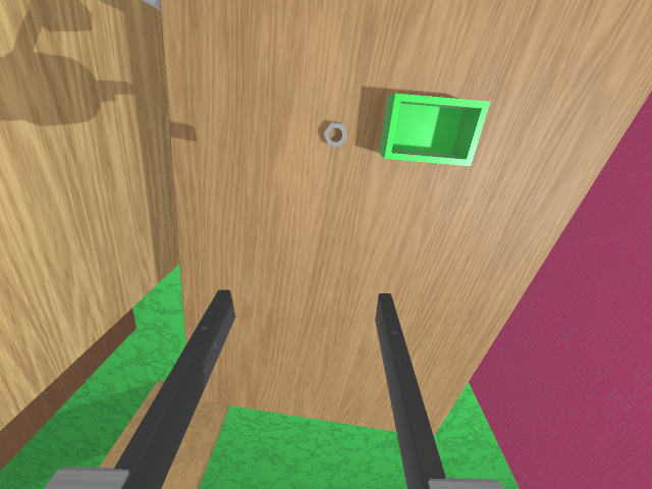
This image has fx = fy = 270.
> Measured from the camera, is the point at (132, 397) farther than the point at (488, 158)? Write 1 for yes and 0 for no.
1
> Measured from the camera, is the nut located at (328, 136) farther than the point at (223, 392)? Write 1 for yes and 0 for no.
0
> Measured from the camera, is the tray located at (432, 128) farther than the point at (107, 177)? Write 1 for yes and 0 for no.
0
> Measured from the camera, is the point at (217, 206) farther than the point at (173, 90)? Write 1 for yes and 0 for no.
1
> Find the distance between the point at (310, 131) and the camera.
Roughly 0.337 m from the viewpoint.
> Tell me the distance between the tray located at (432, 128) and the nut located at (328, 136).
Around 0.127 m.
